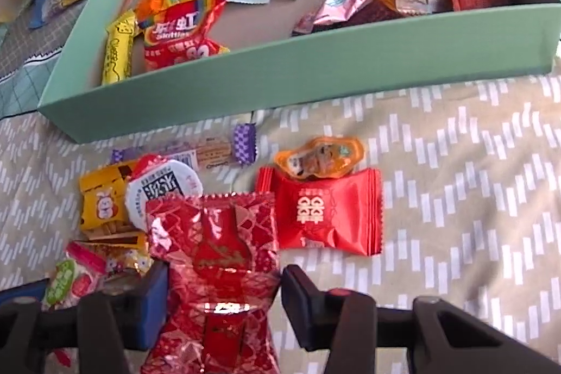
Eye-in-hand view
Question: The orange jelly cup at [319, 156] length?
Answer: 53 mm

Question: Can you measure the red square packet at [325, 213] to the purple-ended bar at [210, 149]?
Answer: 94 mm

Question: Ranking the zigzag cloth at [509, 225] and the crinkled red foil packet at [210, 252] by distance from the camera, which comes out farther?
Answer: The zigzag cloth

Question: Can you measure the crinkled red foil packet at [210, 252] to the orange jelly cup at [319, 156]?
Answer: 111 mm

